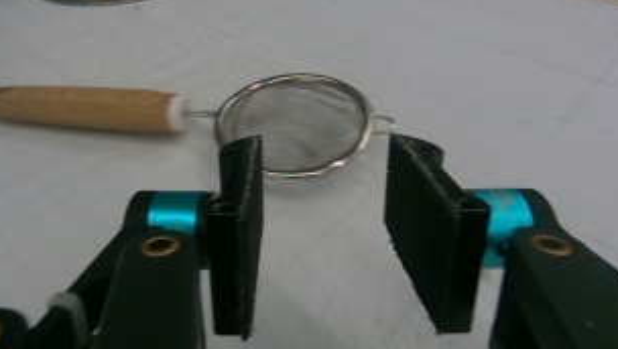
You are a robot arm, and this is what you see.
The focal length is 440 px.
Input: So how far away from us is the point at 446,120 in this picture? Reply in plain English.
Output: About 223mm from the camera.
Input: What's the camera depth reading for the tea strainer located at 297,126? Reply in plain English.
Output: 217mm from the camera.
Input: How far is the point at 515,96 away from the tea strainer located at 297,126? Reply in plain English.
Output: Looks like 119mm.
